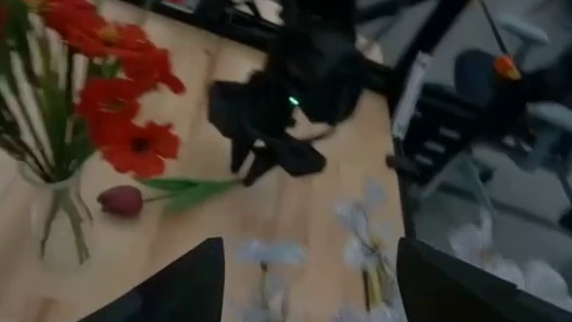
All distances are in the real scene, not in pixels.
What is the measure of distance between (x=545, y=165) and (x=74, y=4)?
1.930 metres

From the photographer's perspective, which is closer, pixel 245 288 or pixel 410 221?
pixel 245 288

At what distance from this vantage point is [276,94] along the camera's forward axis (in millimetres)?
447

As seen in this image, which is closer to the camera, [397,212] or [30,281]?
[30,281]

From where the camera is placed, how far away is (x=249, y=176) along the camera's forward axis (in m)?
0.511

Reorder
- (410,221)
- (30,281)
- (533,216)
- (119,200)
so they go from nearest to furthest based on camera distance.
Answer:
(30,281)
(119,200)
(410,221)
(533,216)

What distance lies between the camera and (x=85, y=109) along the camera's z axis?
0.204 meters

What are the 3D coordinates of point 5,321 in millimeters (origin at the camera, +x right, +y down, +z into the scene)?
(-254, 145, 348)

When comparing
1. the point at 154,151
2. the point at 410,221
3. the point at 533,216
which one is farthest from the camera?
the point at 533,216

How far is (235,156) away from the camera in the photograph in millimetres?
520

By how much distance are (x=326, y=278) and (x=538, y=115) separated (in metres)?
1.399

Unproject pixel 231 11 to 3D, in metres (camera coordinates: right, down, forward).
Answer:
(-0.098, -0.267, 0.743)

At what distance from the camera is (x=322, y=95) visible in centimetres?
38.4

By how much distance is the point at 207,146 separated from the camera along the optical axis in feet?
1.858

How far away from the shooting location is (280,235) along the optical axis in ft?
1.696

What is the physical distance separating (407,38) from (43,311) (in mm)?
689

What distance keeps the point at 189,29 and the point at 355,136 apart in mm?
345

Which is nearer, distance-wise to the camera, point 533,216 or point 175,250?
point 175,250

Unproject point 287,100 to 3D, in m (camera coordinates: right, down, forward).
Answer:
(0.002, -0.066, 0.453)

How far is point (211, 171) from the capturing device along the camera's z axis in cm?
54.1

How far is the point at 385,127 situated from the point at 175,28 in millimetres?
411

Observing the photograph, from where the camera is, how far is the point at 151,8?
71.3 cm

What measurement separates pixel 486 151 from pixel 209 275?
2.725 m
